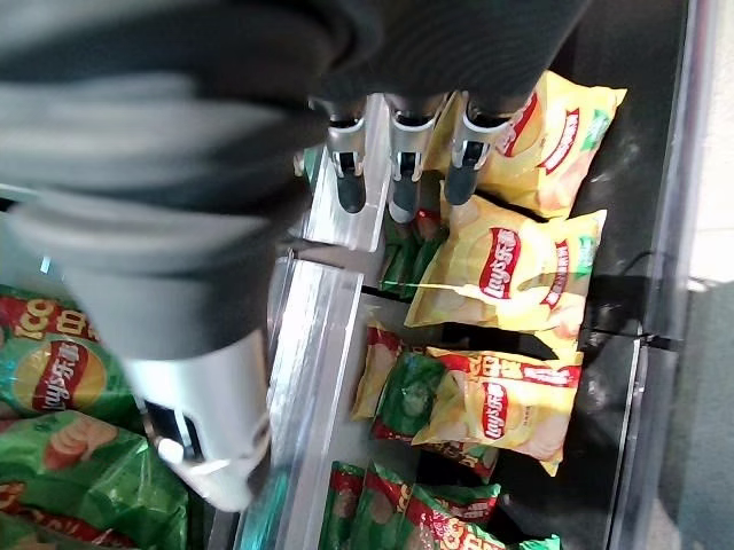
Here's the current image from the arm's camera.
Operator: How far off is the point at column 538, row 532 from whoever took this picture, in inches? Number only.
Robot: 19.1
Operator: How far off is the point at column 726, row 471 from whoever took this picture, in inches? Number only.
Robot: 17.8
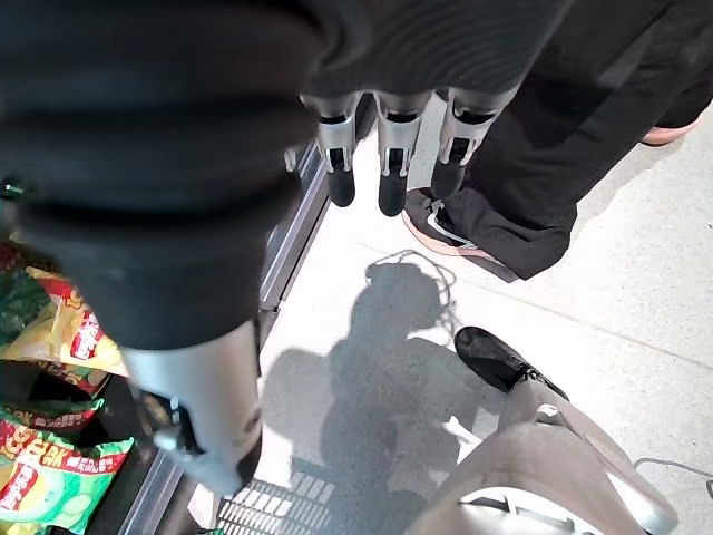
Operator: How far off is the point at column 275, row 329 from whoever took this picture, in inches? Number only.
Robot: 26.7
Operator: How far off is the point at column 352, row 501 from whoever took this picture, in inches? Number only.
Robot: 23.8
